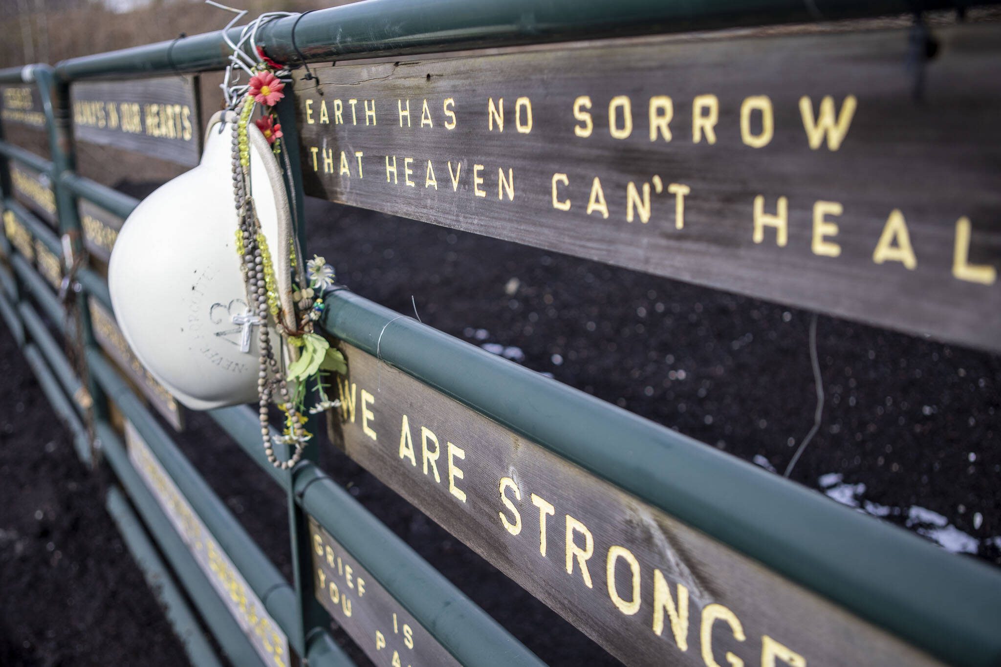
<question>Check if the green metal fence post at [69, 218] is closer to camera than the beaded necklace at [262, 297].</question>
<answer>no</answer>
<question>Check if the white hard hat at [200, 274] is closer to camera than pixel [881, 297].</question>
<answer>no</answer>
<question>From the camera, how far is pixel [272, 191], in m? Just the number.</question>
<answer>1.003</answer>
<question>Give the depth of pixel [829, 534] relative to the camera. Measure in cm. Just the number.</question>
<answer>66.8</answer>
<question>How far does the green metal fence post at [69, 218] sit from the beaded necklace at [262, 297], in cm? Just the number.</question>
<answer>97.9</answer>
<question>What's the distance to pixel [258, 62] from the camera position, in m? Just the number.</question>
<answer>1.026</answer>
